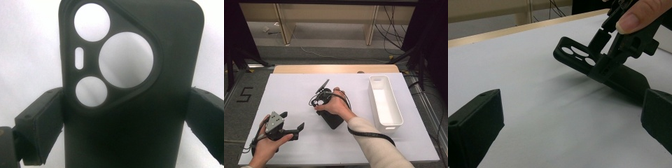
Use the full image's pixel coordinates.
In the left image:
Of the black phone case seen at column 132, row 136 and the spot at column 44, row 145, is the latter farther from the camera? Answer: no
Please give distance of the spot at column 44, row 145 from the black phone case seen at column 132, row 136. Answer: 45 millimeters or so.
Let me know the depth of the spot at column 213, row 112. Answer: Its depth is about 69 millimeters.
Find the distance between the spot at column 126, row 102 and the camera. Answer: I'd say 80 millimeters.
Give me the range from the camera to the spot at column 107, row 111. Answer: 80 millimeters from the camera.
